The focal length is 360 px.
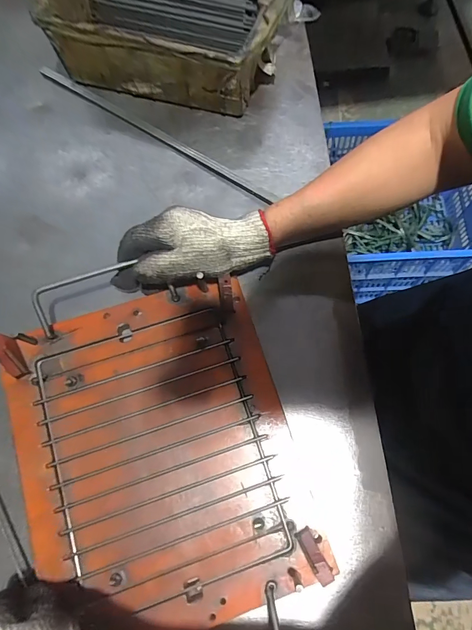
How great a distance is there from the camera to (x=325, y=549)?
297 millimetres

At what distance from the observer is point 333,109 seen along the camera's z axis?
1388 mm

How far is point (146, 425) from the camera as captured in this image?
0.343 m

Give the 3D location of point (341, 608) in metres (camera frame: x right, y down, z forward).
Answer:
(0.095, 0.264, 0.288)

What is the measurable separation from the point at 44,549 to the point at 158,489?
0.355 ft

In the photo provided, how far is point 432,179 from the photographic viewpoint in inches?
13.24

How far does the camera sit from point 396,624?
0.931 ft

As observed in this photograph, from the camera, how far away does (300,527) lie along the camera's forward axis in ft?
0.995

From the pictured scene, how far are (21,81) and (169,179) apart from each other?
24.2 centimetres

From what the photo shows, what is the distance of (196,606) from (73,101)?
0.576m

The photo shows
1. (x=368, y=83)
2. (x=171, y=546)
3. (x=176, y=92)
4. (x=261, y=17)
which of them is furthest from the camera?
(x=368, y=83)

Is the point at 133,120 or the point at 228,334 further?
the point at 133,120

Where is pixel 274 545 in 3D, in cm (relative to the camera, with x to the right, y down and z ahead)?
(3.6, 21.0, 30.2)

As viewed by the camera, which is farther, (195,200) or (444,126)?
(195,200)

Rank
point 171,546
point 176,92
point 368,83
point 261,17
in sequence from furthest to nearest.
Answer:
point 368,83, point 176,92, point 261,17, point 171,546

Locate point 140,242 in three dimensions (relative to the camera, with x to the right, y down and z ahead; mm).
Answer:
(-86, -65, 350)

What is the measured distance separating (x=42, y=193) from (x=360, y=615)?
0.551 metres

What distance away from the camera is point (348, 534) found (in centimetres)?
30.8

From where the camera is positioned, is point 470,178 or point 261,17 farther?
point 261,17

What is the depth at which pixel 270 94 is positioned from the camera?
1.565 feet

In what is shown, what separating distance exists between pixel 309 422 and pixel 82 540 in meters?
0.231

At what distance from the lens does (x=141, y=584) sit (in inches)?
11.81

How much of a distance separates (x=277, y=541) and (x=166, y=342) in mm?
217
